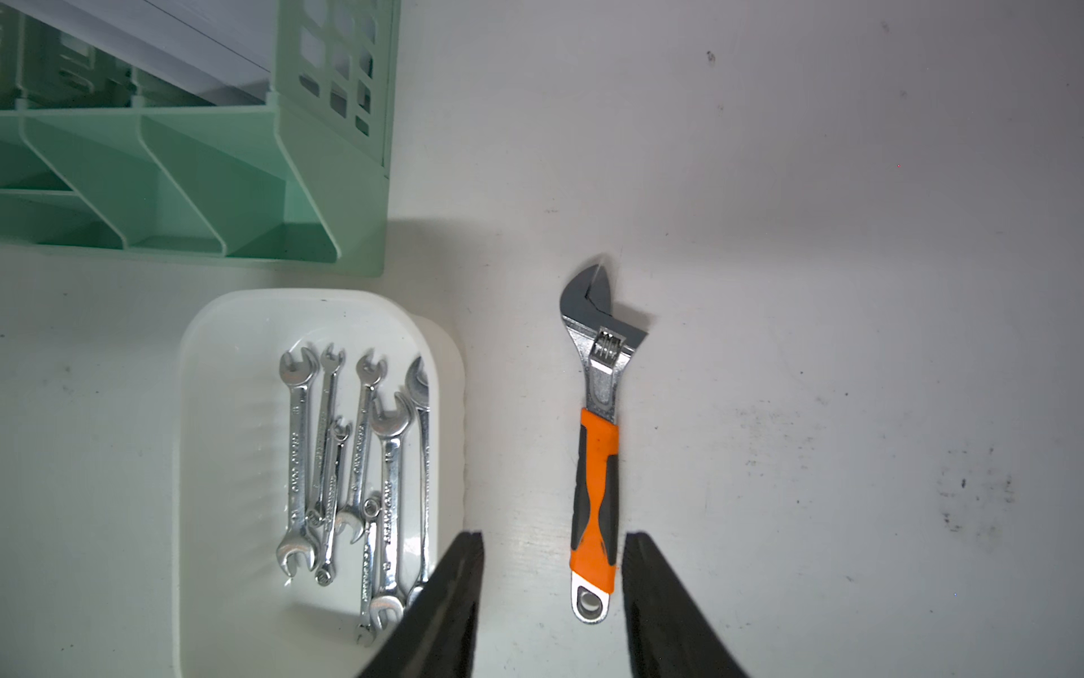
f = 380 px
Operator: How far is the wrench at (299, 373) located from the orange handle at (593, 563)? [cm] Number only.
Robot: 23.1
Operator: How broad is the orange handle? [cm] Number only.
Robot: 2.6
Operator: Farther one, the wrench at (299, 373) or the orange handle?
Robot: wrench
